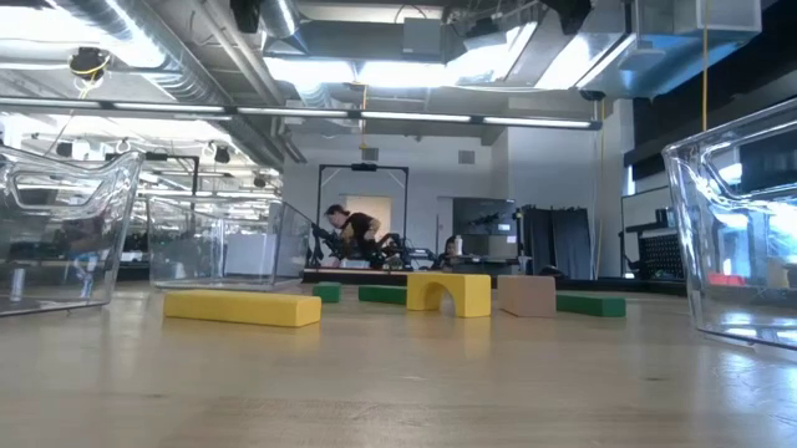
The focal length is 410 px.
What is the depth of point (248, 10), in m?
0.417
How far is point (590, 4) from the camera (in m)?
0.426
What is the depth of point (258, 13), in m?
0.449
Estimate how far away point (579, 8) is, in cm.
42.5
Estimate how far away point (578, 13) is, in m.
0.429
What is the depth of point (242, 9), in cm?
41.6
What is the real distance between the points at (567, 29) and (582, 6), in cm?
2.9
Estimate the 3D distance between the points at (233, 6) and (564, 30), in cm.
35.5
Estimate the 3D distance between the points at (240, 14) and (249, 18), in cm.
0.9
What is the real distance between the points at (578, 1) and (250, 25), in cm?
35.7
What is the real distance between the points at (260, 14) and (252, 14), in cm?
3.1
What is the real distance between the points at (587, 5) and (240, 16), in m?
0.362
